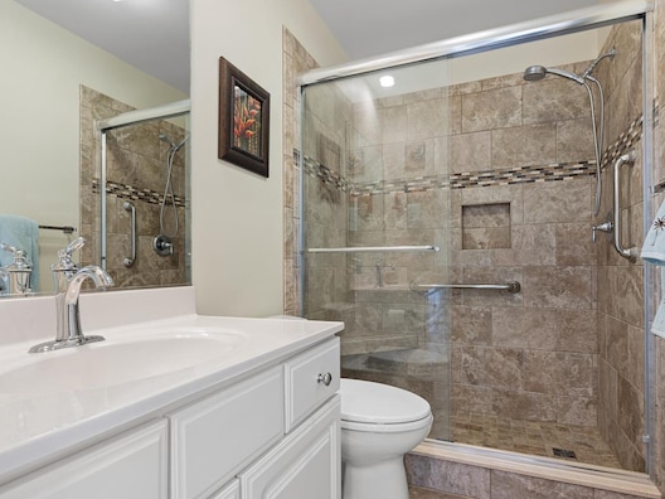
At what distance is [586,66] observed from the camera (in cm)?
243

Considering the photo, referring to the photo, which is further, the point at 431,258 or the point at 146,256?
the point at 431,258

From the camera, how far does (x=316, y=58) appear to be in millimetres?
2330

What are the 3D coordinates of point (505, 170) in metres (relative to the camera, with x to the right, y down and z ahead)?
(1.15, -0.52, 2.57)

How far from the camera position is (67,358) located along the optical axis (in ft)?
2.56

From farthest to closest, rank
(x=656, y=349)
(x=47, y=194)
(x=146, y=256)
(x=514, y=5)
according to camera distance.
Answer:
(x=514, y=5)
(x=656, y=349)
(x=146, y=256)
(x=47, y=194)

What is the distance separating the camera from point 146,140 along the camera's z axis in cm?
120

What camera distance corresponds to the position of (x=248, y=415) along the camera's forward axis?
27.4 inches

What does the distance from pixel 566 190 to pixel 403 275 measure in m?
1.28

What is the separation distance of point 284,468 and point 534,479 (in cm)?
126

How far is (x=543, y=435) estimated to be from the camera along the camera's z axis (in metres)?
2.21

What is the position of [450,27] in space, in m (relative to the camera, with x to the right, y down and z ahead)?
(0.76, -1.43, 2.50)

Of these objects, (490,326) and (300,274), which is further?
(490,326)

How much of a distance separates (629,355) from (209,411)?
192 centimetres

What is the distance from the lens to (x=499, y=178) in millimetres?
2579

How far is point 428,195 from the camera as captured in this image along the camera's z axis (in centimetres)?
197

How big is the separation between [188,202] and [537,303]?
2191mm

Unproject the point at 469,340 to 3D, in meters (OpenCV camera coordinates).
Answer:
(0.94, 0.62, 2.64)

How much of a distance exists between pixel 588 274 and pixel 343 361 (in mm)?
1600

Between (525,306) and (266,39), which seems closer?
(266,39)

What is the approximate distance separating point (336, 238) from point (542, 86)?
1.70 m

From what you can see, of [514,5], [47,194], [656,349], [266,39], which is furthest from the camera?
[514,5]

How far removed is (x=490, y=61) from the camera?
2640 millimetres
